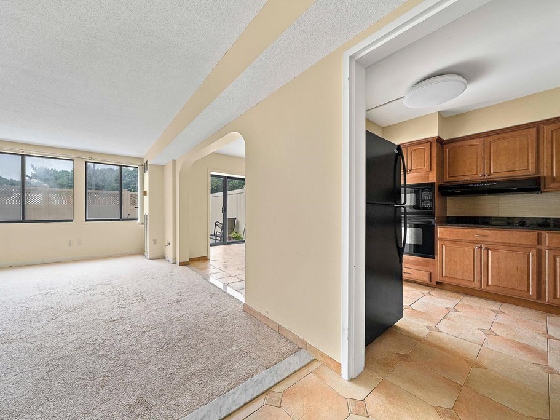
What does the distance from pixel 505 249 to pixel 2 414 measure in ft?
14.5

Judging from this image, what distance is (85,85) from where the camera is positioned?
7.60 feet

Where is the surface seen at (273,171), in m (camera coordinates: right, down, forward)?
(-0.07, -0.35, 2.06)

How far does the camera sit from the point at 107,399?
1226 mm

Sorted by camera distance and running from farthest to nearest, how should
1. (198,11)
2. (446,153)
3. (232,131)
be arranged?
(446,153) > (232,131) > (198,11)

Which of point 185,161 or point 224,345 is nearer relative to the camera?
point 224,345

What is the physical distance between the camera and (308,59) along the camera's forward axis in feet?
5.34

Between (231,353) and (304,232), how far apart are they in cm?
107

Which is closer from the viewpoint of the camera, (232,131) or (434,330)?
(434,330)

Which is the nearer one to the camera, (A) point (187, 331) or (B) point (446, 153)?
(A) point (187, 331)

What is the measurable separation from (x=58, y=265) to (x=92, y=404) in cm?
445

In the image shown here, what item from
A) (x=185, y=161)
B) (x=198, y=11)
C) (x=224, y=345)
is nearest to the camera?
(x=198, y=11)

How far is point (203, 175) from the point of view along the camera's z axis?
4970mm

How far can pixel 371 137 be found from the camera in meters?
1.76

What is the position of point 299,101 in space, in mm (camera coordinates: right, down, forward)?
(148, -860, 1800)

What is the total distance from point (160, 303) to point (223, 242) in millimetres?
4542

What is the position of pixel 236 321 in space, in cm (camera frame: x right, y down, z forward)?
(-44, 110, 220)

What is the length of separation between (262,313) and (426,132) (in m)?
3.34

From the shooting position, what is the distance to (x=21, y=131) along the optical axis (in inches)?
139

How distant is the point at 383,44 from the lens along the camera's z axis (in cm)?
130

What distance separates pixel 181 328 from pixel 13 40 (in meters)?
2.76

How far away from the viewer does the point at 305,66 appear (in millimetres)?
1711

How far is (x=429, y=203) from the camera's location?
3305 mm
